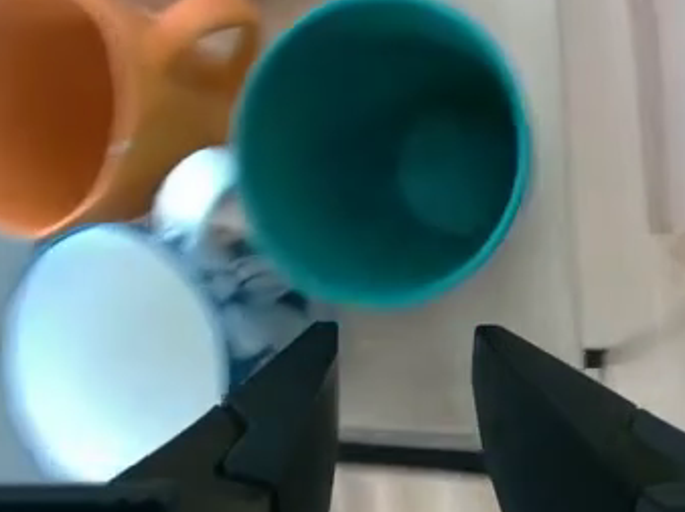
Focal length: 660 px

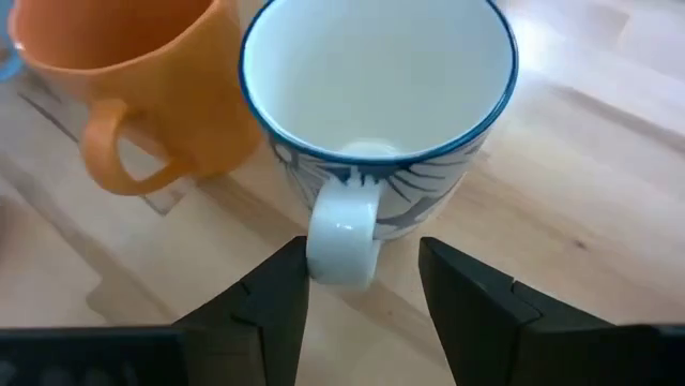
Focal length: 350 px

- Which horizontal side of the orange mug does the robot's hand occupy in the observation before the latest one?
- Right
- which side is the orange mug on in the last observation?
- Left
